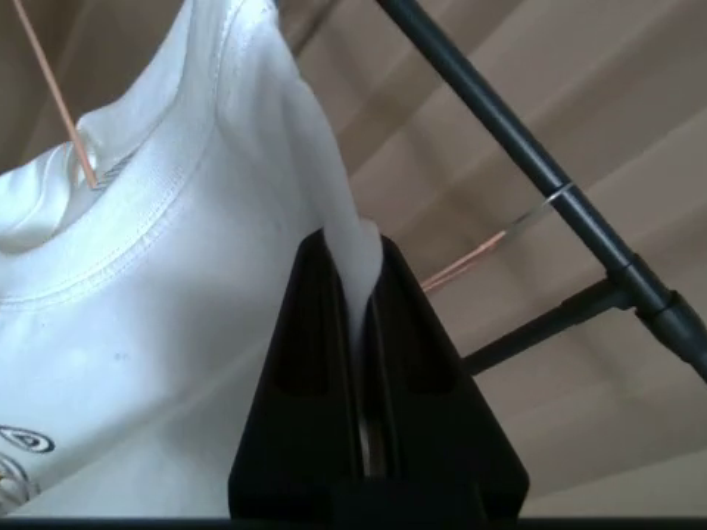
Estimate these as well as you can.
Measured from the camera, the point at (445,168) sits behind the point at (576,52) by 7.8 inches.
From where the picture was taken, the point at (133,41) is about 29.2 inches away.
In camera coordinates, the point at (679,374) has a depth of 22.9 inches.
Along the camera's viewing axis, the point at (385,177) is 27.1 inches out.
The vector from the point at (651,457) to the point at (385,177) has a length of 20.4 inches.
